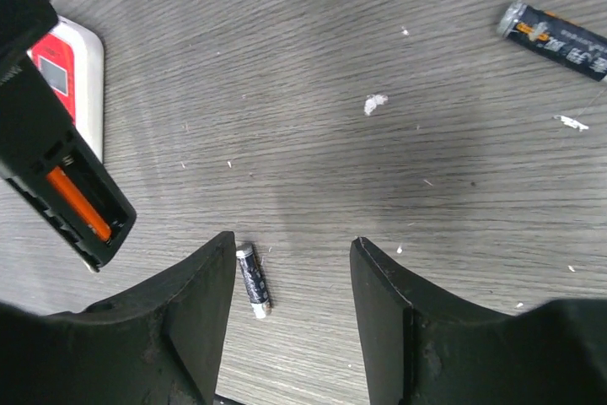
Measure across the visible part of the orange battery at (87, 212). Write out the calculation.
Actual size ~ 4.0 cm
Endpoints: (51, 170), (109, 238)
Size in pixels = sqrt((109 - 51)**2 + (238 - 170)**2) = 89 px
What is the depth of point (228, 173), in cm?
19.3
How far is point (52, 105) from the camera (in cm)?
14.3
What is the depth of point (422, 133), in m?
0.14
